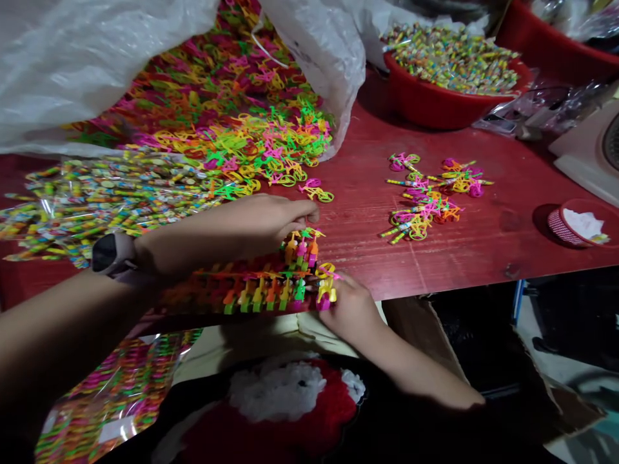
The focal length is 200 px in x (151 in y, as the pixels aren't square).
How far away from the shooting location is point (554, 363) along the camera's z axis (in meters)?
0.734

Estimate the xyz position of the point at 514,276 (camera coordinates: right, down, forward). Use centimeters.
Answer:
(38.1, 11.0, 31.3)

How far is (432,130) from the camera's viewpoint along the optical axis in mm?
491

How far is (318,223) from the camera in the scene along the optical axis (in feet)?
1.257

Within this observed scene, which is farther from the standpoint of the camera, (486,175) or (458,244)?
(486,175)

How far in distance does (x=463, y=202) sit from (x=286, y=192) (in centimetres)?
38.0

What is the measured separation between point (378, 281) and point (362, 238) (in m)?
0.103

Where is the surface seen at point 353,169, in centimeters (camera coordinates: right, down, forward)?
(9.9, -18.2, 43.4)

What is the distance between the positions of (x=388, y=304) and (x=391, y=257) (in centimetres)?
60.2

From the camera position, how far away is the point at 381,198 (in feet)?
1.311

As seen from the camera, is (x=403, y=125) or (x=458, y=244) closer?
(x=458, y=244)

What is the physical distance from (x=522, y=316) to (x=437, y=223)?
3.602 ft

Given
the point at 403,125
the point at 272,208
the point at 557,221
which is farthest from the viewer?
the point at 403,125

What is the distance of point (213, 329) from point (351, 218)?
0.376 metres

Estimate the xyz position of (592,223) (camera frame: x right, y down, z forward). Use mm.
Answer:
(614, -25, 335)

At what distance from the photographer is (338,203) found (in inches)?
15.74

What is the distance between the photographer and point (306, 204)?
0.709ft

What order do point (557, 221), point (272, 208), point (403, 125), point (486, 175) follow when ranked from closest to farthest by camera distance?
point (272, 208)
point (557, 221)
point (486, 175)
point (403, 125)

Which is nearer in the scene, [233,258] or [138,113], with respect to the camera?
[233,258]

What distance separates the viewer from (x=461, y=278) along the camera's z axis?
32.0cm

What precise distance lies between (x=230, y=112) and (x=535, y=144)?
79.7 cm

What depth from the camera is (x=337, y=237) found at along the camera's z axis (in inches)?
14.50

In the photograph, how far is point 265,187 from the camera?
0.427 metres
